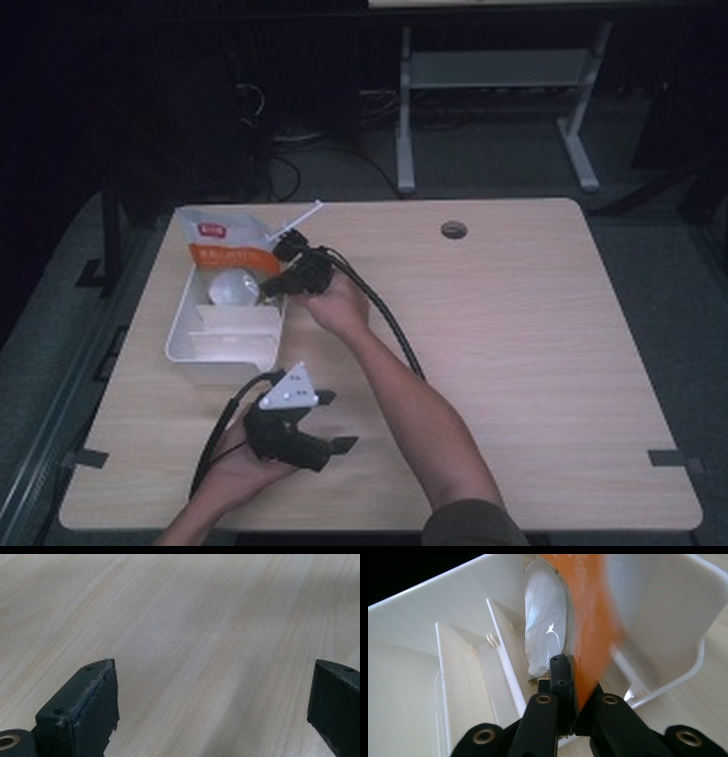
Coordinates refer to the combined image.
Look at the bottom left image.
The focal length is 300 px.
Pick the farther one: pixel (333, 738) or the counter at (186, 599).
the counter at (186, 599)

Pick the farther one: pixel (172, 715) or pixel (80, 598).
pixel (80, 598)

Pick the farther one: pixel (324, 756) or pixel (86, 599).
pixel (86, 599)

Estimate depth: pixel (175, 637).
approximately 175 mm

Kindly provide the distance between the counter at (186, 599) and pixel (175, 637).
approximately 32 mm

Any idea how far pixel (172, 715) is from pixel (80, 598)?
approximately 98 mm

